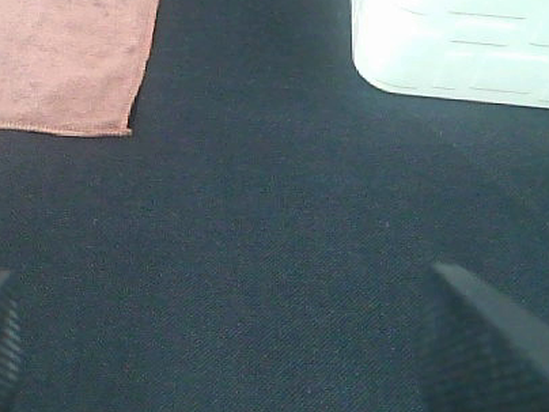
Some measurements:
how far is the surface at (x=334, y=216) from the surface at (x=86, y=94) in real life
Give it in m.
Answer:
Somewhere around 0.185 m.
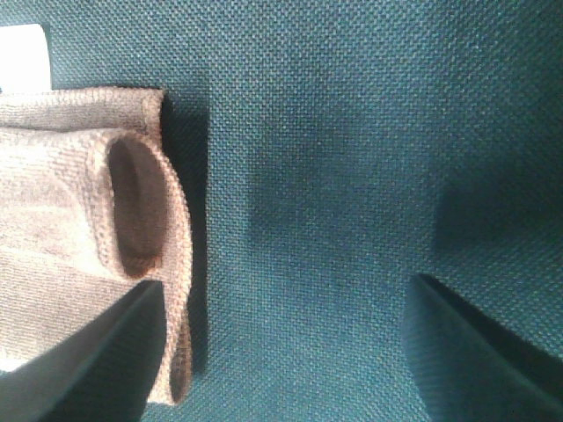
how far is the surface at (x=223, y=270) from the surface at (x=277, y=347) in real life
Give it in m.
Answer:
Somewhere around 0.036 m.
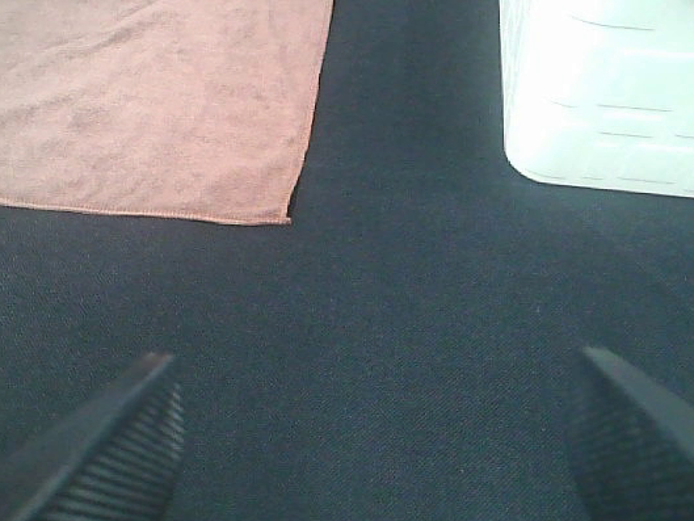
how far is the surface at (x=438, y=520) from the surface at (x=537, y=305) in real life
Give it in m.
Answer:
Somewhere around 0.140 m.
